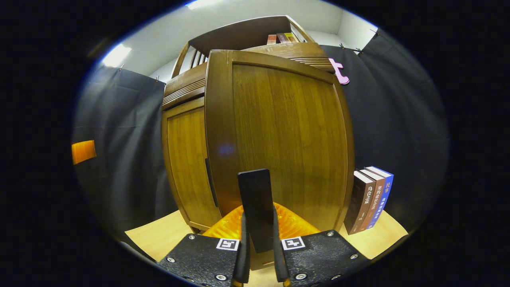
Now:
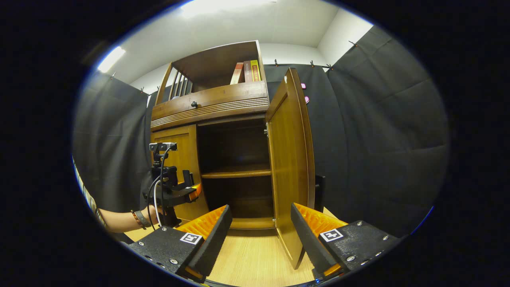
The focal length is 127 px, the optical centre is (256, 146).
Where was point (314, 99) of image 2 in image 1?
[354, 81]
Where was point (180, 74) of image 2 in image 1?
[199, 53]
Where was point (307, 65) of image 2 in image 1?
[338, 47]
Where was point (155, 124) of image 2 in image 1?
[168, 101]
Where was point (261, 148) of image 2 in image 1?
hidden
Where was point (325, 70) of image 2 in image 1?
[356, 53]
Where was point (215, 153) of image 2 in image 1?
hidden
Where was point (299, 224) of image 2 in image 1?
on the gripper
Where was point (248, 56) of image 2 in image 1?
[279, 30]
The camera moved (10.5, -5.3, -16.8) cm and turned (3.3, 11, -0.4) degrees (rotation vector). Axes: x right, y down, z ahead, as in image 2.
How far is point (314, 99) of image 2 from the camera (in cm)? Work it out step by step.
Same point in image 1: (354, 81)
Lens distortion: too large to triangulate
Depth by eye ~ 91.7 cm
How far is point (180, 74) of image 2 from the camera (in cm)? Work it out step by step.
Same point in image 1: (199, 53)
Lens distortion: too large to triangulate
Depth by eye ~ 68.5 cm
